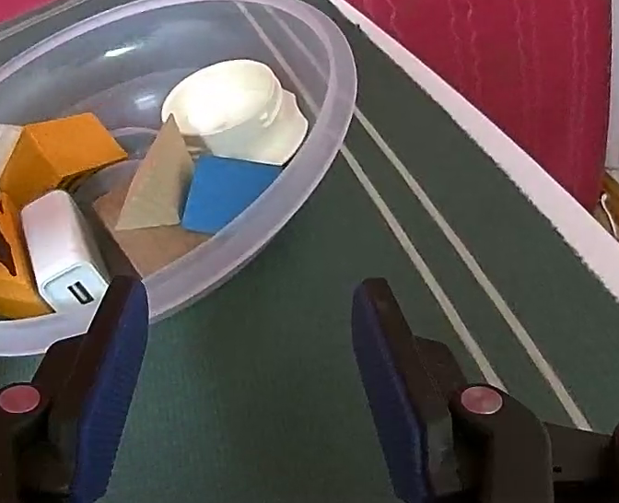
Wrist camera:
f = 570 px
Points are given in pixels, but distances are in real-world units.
- Distance (the point at (x=91, y=367), the point at (x=46, y=204)): 126 millimetres
- the point at (x=312, y=260) depth from viewpoint: 195 millimetres
- how much farther the point at (x=46, y=204) is than the point at (x=91, y=367): 104 millimetres
- the point at (x=576, y=236) depth: 173 millimetres
- the point at (x=36, y=392) z-depth: 78 millimetres
- the point at (x=51, y=381) depth estimate: 83 millimetres
- the point at (x=451, y=133) depth value: 217 millimetres
